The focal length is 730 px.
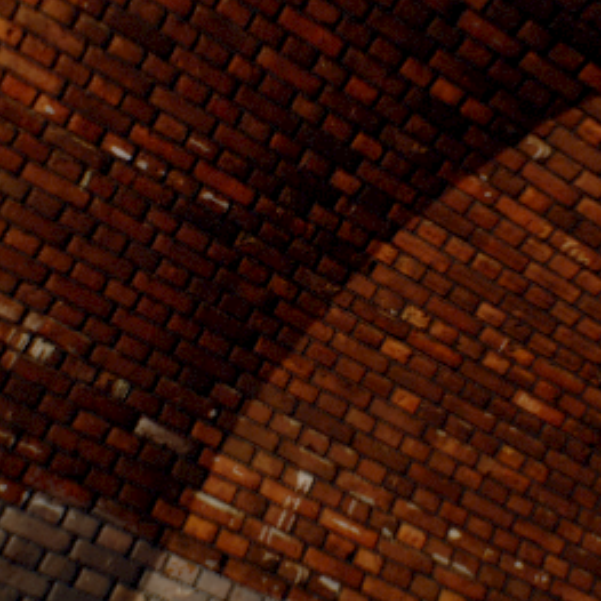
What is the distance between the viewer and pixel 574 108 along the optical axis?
10.2 ft

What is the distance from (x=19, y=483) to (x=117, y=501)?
41 cm

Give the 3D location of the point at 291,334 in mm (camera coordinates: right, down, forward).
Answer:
(-47, 157, 3391)

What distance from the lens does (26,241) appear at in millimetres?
3106

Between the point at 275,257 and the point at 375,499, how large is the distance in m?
1.23

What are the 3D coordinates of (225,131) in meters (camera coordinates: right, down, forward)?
(-0.33, -0.74, 3.19)

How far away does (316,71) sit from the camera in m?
3.11

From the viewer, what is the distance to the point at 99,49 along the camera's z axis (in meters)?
3.05

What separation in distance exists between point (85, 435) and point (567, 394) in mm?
2319

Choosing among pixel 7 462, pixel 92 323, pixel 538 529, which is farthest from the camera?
pixel 538 529

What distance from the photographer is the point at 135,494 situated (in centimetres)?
311

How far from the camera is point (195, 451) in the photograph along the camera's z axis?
3224 millimetres

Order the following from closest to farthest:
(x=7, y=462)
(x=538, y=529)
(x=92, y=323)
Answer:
(x=7, y=462)
(x=92, y=323)
(x=538, y=529)

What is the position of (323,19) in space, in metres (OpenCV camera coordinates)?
(0.09, -1.16, 3.01)

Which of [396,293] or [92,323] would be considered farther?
[396,293]

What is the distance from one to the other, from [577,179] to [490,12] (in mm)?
852

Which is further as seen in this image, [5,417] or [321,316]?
[321,316]

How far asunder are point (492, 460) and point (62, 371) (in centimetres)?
209

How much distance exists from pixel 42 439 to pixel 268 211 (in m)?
1.38

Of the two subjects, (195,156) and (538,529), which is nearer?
(195,156)

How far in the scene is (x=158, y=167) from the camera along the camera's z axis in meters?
3.20

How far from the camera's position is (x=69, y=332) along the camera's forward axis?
312cm

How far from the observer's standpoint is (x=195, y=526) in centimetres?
317
